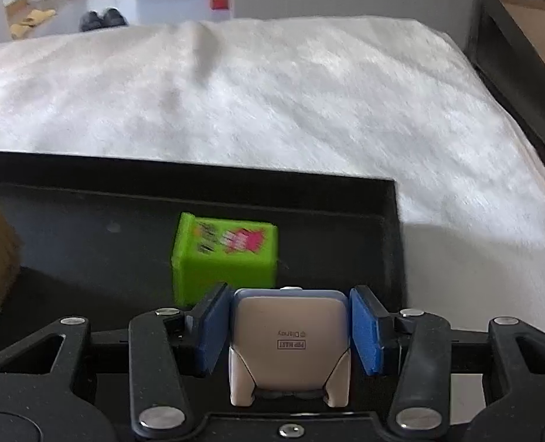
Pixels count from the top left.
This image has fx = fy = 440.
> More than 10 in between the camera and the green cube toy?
no
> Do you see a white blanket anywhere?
yes
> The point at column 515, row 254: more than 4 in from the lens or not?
yes
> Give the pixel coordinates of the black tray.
column 186, row 182
